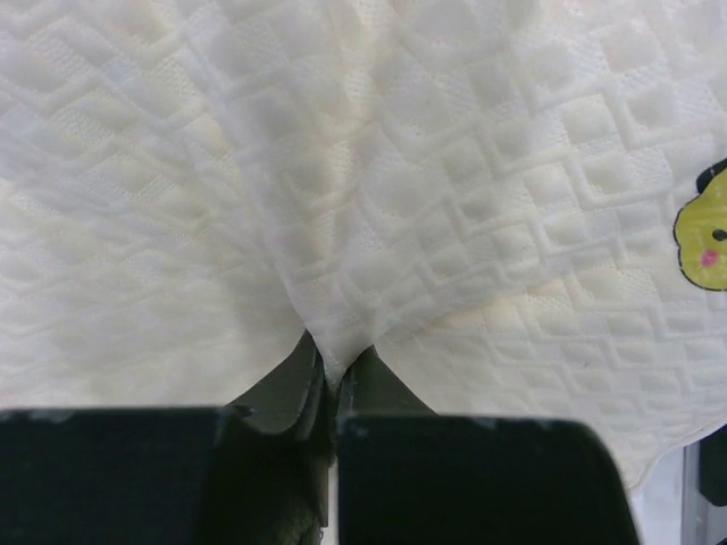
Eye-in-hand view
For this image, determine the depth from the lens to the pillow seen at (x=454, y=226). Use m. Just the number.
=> 0.140
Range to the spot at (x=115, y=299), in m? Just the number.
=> 0.155
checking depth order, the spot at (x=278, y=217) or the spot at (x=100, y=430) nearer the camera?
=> spot at (x=100, y=430)
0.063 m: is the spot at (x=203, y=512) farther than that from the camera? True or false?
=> false
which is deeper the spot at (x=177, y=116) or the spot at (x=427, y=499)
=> spot at (x=177, y=116)
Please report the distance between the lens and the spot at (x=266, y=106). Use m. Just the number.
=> 0.121
